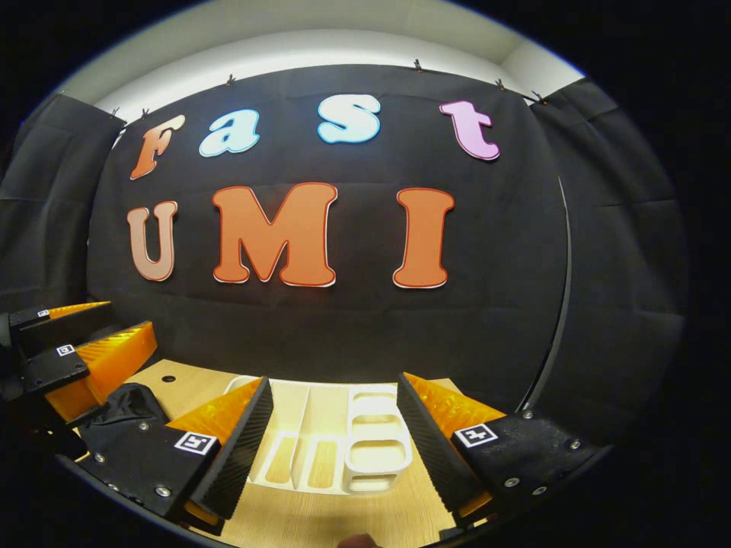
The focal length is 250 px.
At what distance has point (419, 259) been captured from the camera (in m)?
0.619

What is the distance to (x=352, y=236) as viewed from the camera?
602 mm

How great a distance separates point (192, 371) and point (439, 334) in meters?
0.856

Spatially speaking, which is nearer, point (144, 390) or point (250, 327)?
point (144, 390)

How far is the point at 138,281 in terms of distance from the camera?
60.7cm

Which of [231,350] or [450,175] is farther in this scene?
[231,350]

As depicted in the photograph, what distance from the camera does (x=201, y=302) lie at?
24.74 inches

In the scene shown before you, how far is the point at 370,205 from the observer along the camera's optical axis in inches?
23.17

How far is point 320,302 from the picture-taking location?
63.5 centimetres

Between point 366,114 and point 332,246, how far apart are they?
1.448 ft

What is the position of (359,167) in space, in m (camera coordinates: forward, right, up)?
(0.572, -0.007, 0.305)

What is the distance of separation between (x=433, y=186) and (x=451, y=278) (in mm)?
274

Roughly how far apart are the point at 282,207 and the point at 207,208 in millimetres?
239

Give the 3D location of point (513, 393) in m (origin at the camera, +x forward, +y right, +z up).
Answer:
(0.728, 0.612, -0.513)

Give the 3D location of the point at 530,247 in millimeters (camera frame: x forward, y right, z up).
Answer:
(626, 511, 94)

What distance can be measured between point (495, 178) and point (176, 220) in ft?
3.160

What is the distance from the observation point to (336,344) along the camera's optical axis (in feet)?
2.184

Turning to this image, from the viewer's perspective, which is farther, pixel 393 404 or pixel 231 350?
pixel 231 350

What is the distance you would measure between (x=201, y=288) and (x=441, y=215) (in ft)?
2.371

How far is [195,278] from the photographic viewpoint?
0.613 meters

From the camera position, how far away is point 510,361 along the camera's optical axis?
696 millimetres
